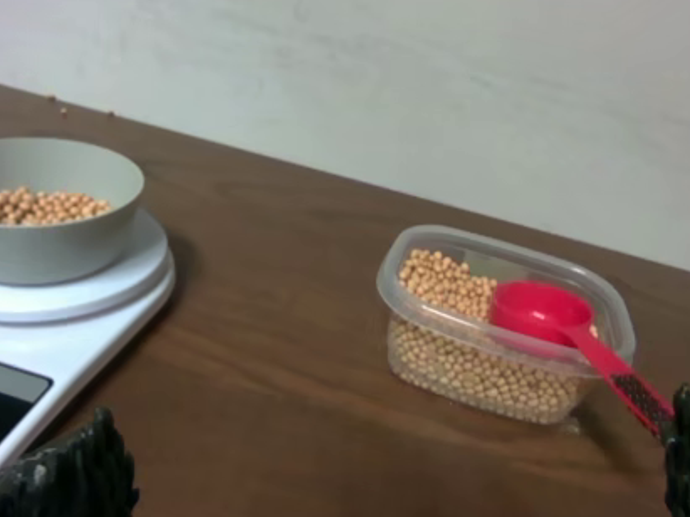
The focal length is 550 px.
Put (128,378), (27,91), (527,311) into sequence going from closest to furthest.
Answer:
(128,378) < (527,311) < (27,91)

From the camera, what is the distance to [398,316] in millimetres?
324

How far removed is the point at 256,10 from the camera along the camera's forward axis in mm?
566

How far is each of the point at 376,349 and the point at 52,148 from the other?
255 millimetres

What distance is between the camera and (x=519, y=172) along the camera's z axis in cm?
57.6

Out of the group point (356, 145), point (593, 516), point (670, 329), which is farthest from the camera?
point (356, 145)

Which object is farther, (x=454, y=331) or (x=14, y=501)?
(x=454, y=331)

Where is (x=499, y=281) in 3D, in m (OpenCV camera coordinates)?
(0.113, 0.016, 0.390)

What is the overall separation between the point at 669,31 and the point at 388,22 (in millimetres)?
264

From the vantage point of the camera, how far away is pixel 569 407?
32.5 cm

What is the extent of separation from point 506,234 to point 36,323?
438 mm

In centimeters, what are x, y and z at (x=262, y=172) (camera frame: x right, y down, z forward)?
(-8.7, -9.4, 59.9)

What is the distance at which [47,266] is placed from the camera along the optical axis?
306 millimetres

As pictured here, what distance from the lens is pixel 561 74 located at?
20.57 inches

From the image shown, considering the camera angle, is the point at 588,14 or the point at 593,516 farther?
the point at 588,14

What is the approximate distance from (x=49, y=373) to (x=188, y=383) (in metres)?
0.07

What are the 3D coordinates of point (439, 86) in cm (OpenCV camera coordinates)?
(9.8, -17.7, 55.6)

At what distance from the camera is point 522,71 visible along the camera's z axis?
53.0 cm

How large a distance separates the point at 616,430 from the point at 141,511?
0.940 ft

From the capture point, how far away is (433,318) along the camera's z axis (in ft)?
0.99

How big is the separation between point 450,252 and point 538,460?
0.15 meters

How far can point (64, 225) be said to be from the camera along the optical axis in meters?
0.29

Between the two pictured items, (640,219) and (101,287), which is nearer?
(101,287)
